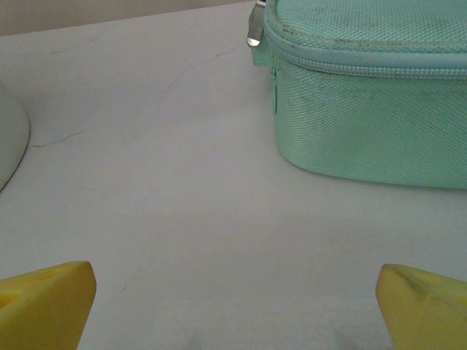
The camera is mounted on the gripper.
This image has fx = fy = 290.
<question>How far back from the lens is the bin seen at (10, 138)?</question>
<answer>~0.225 m.</answer>
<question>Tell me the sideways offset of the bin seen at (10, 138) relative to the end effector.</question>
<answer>Left by 0.179 m.</answer>
